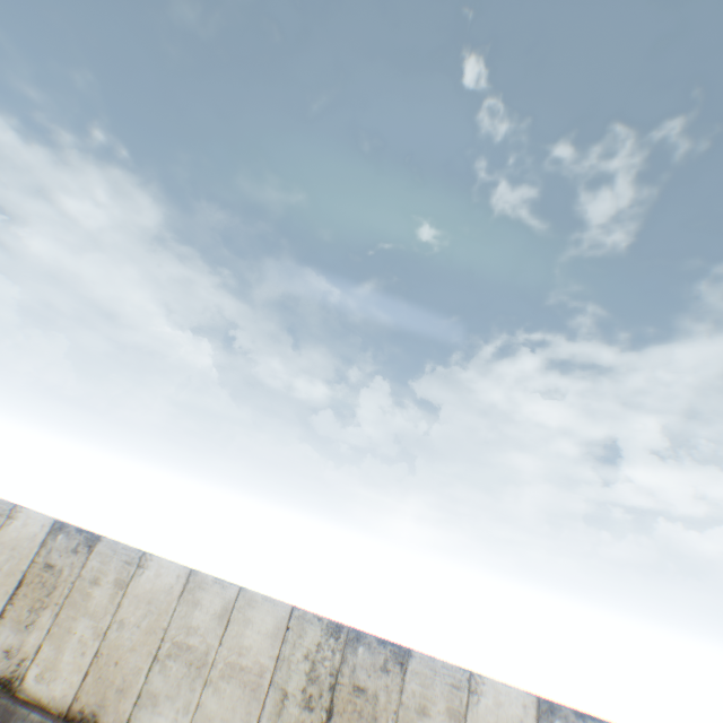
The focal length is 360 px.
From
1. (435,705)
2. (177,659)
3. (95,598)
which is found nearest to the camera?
(435,705)

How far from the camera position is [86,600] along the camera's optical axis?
25.8ft

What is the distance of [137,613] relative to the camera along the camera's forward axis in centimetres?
768

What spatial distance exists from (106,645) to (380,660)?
564cm

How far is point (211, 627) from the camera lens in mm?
7488

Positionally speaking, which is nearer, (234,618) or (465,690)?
(465,690)

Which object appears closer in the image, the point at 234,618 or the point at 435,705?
the point at 435,705

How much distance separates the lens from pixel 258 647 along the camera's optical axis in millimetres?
7285

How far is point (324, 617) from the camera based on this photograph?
295 inches

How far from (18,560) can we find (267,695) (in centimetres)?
647

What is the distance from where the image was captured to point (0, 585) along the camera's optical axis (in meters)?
8.09

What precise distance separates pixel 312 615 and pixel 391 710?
214cm

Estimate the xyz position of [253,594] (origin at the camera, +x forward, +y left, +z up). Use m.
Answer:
(7.71, 2.30, -4.97)

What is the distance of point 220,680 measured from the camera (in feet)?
23.2

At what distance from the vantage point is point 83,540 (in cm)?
841

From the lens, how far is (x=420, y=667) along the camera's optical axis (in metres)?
6.98

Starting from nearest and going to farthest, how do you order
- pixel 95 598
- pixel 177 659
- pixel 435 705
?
pixel 435 705, pixel 177 659, pixel 95 598

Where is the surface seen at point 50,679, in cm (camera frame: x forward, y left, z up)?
(727, 626, -639)

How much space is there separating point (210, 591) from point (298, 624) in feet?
6.70

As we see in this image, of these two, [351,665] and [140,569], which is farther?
[140,569]

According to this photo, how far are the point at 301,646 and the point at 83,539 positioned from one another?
5629mm

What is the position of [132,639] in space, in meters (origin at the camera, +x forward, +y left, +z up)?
(7.48, 4.73, -5.76)

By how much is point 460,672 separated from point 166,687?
18.8 feet
